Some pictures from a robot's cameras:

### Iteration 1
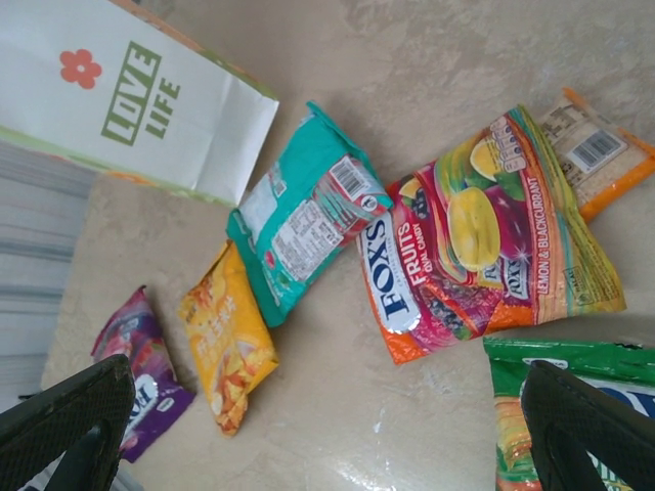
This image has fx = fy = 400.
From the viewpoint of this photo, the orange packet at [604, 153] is 23 centimetres away.
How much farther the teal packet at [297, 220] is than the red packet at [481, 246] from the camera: 9 centimetres.
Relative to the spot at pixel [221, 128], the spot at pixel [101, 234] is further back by 25 centimetres.

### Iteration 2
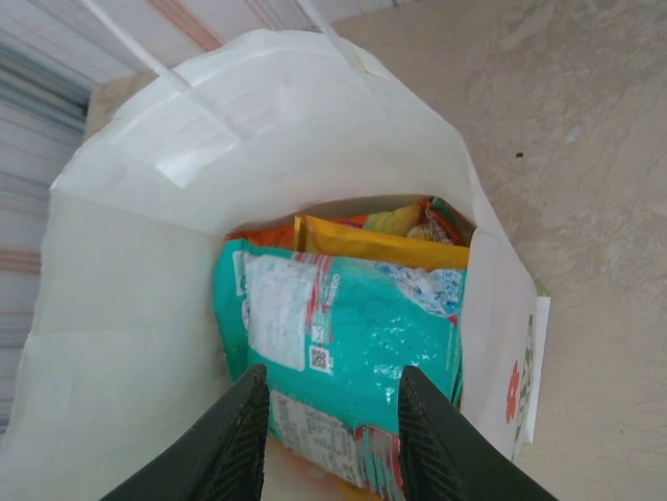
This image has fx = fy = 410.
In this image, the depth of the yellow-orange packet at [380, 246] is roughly 22 centimetres.
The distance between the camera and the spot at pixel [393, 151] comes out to 19 centimetres.
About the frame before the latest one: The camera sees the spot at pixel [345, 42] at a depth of 39 centimetres.
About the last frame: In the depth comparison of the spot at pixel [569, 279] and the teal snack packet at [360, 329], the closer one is the teal snack packet at [360, 329].
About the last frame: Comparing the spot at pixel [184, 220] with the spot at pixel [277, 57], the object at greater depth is the spot at pixel [184, 220].
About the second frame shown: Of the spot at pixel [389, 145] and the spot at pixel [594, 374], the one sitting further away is the spot at pixel [594, 374].
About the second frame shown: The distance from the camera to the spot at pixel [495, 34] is 36 centimetres.
